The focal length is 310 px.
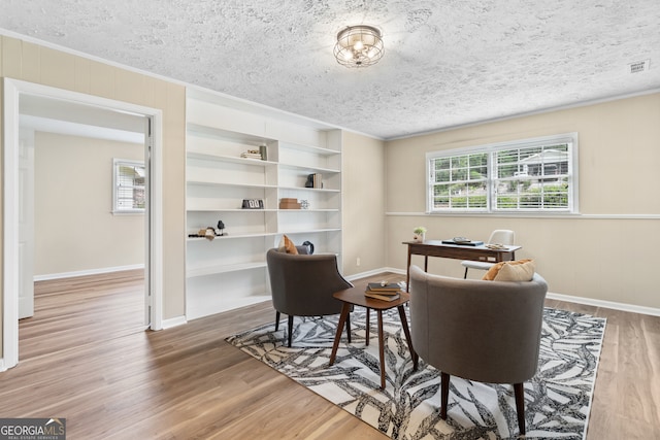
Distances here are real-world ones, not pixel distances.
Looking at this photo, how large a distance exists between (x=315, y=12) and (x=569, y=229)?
4085mm

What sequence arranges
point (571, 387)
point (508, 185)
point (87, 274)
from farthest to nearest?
point (87, 274) > point (508, 185) > point (571, 387)

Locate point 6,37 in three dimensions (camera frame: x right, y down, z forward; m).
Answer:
(-2.41, -1.36, 2.34)

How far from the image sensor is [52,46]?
251cm

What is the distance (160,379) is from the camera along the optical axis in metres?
2.23

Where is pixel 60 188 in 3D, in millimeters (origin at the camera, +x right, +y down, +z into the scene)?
(-4798, -569, 5570)

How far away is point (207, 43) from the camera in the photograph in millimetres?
2537

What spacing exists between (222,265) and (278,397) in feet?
7.61

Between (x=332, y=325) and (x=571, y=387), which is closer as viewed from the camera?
(x=571, y=387)

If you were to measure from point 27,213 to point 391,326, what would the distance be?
406 centimetres

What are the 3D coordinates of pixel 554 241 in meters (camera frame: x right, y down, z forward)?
(3.01, 0.29, 4.21)

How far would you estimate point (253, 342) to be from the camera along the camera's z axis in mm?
2848

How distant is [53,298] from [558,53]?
648 cm

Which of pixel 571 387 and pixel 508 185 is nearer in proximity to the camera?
pixel 571 387

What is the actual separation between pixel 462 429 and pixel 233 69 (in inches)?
131

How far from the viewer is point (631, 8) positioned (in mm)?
2082

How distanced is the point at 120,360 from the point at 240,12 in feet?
9.16

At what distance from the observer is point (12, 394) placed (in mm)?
2037

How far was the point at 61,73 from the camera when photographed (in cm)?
256

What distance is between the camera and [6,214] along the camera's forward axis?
234 centimetres

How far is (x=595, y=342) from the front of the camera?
2.81m

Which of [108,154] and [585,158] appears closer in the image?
[585,158]

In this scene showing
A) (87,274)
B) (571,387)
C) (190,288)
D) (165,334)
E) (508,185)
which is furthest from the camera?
(87,274)
